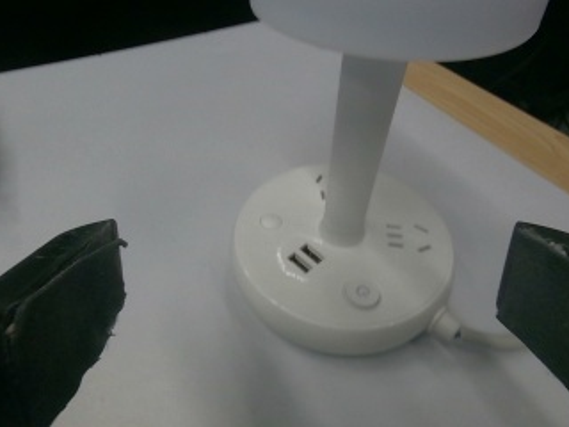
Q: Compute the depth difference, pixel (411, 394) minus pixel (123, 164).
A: about -4.3 in
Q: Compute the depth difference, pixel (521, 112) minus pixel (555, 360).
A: about 12.3 in
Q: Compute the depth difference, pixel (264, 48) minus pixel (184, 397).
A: about 10.1 in
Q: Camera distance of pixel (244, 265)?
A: about 7.5 in
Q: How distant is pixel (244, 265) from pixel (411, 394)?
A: about 3.8 in
